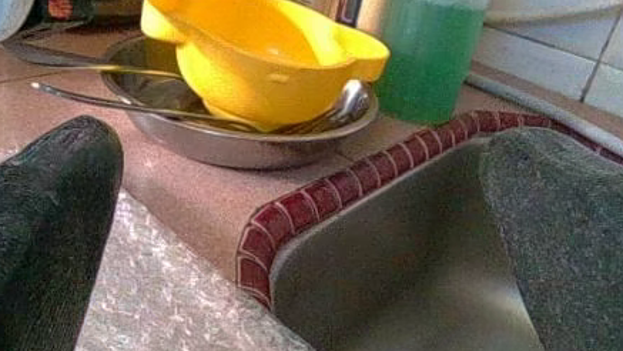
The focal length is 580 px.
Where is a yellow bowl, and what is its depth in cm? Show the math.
Pixel: (265, 62)
Edges: (141, 23), (342, 86)
Size in pixels = √((342 - 141)² + (86 - 23)²) = 211 px
Real size ≈ 11.4 cm
Depth = focal length · real size / size in pixels = 580 · 11.4 / 211 = 31.3 cm
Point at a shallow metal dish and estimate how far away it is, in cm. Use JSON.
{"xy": [206, 144], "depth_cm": 29.1}
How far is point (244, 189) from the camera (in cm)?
28.9
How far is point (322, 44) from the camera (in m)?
0.372
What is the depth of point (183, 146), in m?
0.299
